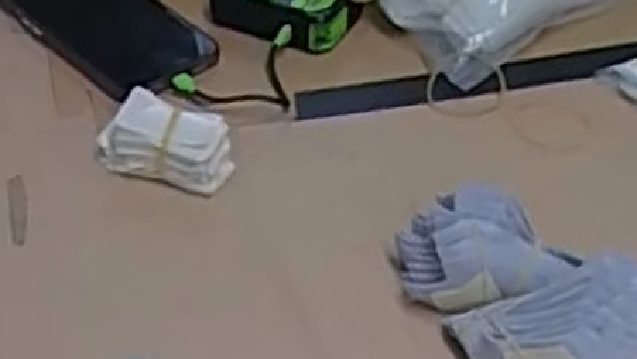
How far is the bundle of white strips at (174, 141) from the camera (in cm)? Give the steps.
Endpoints: (106, 123), (235, 170)
Real span ≈ 7.8 cm
Apparent span = √((235 − 106)² + (170 − 123)²) = 137 px
Focal length ≈ 1100 px
Depth = focal length × real span ÷ apparent span = 1100 × 7.8 ÷ 137 = 62.6 cm
